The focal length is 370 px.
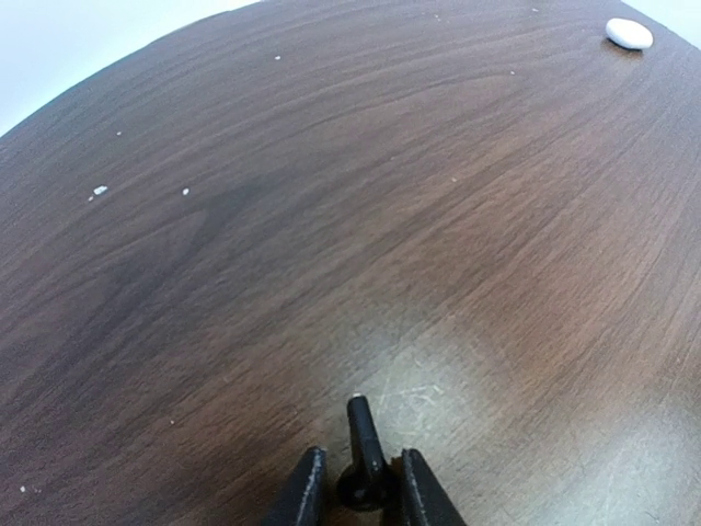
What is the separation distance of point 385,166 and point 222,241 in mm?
75

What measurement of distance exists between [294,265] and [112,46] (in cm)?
30.4

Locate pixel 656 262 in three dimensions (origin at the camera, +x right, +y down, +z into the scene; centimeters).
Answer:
(13.6, -0.5, 13.2)

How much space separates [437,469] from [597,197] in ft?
0.464

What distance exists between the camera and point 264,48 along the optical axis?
0.219 meters

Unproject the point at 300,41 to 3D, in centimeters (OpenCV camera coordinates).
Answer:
(-4.2, -16.5, 22.3)

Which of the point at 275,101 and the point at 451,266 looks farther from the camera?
the point at 275,101

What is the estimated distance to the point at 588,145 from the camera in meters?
0.170

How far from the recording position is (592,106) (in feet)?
0.629

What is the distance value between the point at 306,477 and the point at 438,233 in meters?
0.097

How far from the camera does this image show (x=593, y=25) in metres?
0.286

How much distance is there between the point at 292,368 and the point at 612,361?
11.3 centimetres

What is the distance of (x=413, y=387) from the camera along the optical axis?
0.357ft

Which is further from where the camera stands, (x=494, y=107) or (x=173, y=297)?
(x=494, y=107)

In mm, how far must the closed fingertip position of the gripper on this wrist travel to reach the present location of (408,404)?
23

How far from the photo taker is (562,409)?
103mm

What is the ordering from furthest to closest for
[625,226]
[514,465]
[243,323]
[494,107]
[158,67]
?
[158,67] → [494,107] → [625,226] → [243,323] → [514,465]

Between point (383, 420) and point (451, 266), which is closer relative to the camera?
point (383, 420)

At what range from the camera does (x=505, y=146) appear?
165mm

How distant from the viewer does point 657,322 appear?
117 millimetres

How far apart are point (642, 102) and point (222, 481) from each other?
0.341 meters

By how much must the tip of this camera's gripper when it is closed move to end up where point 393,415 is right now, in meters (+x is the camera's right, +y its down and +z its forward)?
(0.009, -0.011, 0.011)

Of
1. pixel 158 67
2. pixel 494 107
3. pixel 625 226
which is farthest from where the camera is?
pixel 158 67

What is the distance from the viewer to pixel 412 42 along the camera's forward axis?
0.222 m

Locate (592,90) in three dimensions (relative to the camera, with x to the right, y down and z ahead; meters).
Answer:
(0.164, -0.130, 0.204)

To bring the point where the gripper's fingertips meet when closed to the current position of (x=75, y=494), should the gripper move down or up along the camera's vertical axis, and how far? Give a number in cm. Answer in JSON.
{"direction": "down", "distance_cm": 2.3}

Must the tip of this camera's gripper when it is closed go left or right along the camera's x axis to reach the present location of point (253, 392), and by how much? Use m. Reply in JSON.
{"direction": "left", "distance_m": 0.034}
